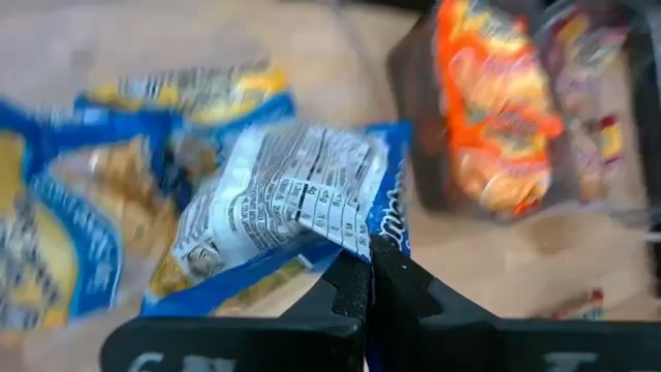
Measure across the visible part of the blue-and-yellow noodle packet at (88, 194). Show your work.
True size ≈ 10.2 cm
Endpoints: (88, 120), (88, 313)
Apparent size = 313 - 120 = 193 px
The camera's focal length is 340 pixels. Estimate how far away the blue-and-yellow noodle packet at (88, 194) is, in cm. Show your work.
Distance = focal length * true size / apparent size = 340 * 10.2 / 193 = 18.0 cm
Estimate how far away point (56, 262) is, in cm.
15.7
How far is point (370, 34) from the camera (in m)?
0.327
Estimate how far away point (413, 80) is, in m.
0.307
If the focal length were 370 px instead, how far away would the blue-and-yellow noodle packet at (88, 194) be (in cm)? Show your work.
Distance = focal length * true size / apparent size = 370 * 10.2 / 193 = 19.6 cm
